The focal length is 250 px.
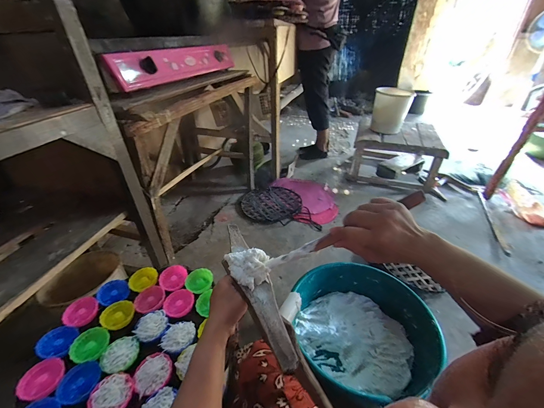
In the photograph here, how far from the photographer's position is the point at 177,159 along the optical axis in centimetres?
173.4

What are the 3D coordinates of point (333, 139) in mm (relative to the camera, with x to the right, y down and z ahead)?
(639, -675, 2602)

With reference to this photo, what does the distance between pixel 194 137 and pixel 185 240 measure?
0.75 m

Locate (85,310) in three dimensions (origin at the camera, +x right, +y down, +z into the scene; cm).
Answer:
(-39.5, 22.5, 52.7)

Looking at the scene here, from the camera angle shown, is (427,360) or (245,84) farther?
(245,84)

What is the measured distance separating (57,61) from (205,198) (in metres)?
1.17

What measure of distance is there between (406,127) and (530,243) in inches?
37.57

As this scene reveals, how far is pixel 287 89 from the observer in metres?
2.62

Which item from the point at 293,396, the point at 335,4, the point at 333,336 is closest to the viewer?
the point at 293,396

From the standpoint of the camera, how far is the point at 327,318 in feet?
2.79

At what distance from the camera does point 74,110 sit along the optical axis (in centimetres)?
51.7

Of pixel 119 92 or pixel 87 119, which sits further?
pixel 119 92

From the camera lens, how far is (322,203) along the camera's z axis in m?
1.54

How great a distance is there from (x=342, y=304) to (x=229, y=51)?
48.65 inches

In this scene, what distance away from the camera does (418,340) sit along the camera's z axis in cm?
74.9

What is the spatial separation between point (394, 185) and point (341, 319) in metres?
1.19

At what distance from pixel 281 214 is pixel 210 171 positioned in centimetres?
80.2

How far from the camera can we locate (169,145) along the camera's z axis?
85.0 centimetres

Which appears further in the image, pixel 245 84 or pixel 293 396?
pixel 245 84

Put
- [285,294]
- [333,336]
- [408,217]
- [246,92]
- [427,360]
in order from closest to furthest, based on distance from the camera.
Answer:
[408,217], [427,360], [333,336], [285,294], [246,92]

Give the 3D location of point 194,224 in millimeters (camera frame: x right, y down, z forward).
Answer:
(-456, 120, 1466)

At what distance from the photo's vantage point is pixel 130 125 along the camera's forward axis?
2.213 ft

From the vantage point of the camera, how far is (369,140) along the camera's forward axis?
166.6 cm
